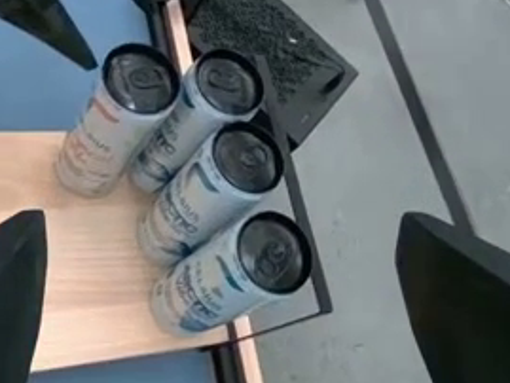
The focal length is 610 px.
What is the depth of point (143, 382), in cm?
51.8
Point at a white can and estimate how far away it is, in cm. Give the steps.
Location: (133, 97)
Edges: (87, 107), (145, 136)
Size in pixels = sqrt((145 - 87)^2 + (136 - 107)^2) = 65 px
Physical size ≈ 4.6 cm
Distance from the camera = focal length * physical size / size in pixels = 610 * 4.6 / 65 = 43.2 cm
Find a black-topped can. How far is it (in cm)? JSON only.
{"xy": [230, 173], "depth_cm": 40.5}
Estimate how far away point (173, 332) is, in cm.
49.1
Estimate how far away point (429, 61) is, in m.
2.117
